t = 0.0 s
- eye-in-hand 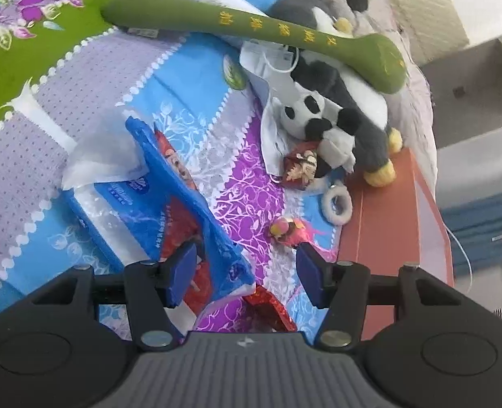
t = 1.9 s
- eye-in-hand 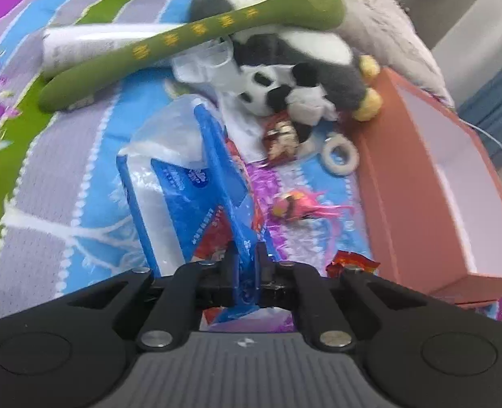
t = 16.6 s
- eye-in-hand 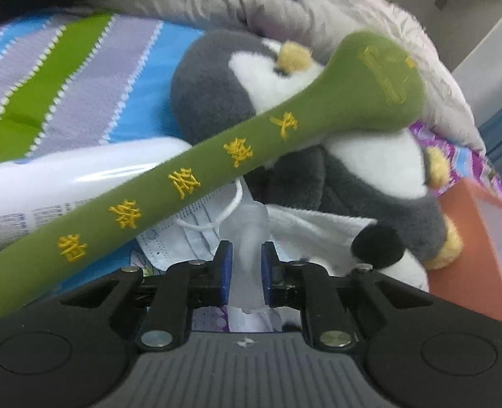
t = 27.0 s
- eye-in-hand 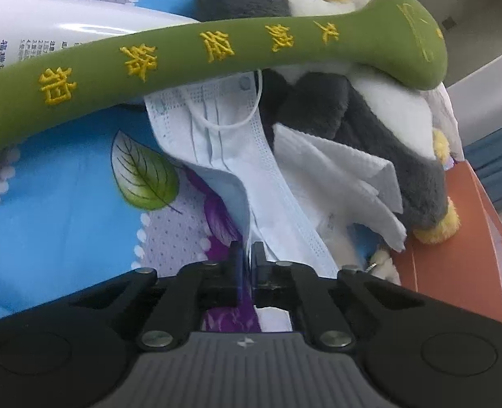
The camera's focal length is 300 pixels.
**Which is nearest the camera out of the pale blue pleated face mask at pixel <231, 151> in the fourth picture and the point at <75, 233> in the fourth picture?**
the point at <75, 233> in the fourth picture

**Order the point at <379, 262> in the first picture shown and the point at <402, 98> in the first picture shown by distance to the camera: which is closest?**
the point at <379, 262> in the first picture shown

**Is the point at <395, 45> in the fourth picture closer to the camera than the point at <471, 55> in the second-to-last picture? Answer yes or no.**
yes

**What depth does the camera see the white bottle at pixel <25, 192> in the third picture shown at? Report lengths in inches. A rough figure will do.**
about 6 inches

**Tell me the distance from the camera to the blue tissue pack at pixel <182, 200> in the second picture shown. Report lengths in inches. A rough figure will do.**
about 6 inches

